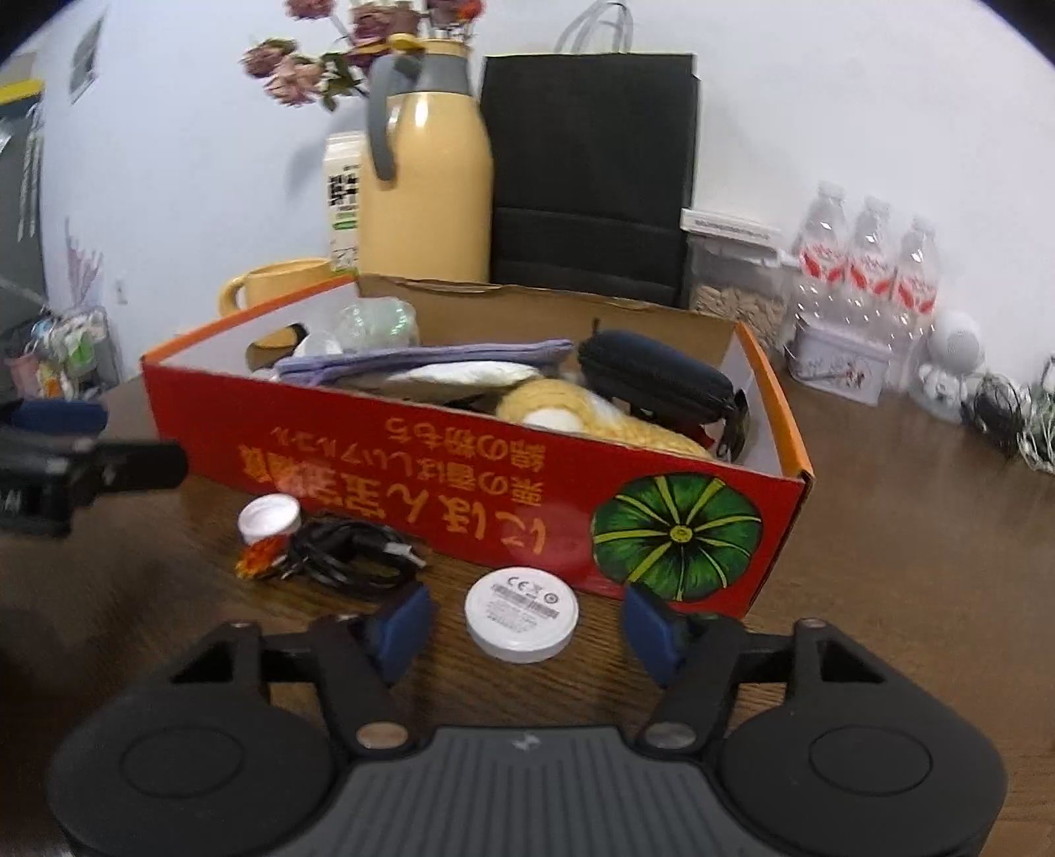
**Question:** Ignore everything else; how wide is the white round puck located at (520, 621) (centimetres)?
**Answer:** ~4.0 cm.

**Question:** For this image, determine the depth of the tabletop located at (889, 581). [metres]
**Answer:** ~0.200 m.

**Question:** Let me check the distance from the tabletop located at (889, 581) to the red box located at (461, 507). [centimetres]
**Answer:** ~21.8 cm.

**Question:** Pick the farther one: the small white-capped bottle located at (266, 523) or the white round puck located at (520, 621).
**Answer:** The small white-capped bottle.

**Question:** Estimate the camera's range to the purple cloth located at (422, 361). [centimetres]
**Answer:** ~21.3 cm.

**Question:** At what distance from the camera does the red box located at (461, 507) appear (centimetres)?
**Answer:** ~18.3 cm.

